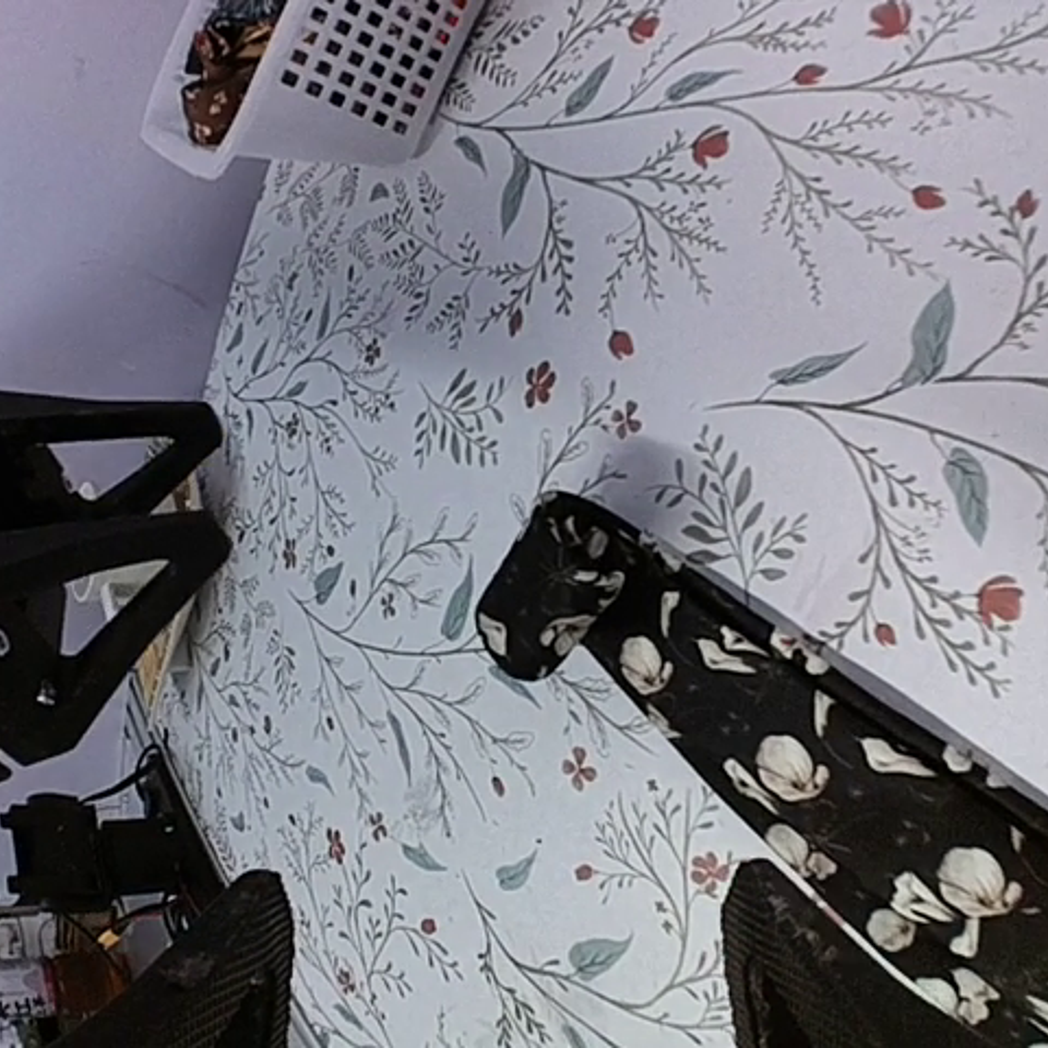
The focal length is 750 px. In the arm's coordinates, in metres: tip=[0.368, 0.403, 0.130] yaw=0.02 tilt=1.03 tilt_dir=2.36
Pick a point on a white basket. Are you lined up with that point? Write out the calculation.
White basket: pixel (350, 81)
Going straight down, the gripper lands at: (837, 788)
Gap right in the picture ≈ -0.148 m
Gap up in the picture ≈ 0.292 m
Picture right, in the arm's axes = (cos(yaw), sin(yaw)) = (cos(0.02), sin(0.02)) = (1.000, 0.020)
Picture up, in the arm's axes = (-sin(yaw), cos(yaw)) = (-0.020, 1.000)
Move = gap right * picture right + gap up * picture up = -0.148 * (1.000, 0.020) + 0.292 * (-0.020, 1.000) = (-0.154, 0.289) m
New position = tip + move = (0.368, 0.403) + (-0.154, 0.289) = (0.214, 0.692) m
Length of the move = sqrt((-0.154)^2 + 0.289^2) = 0.327 m
Lined up (within 0.02 m)? 0.327 >= 0.02, so no
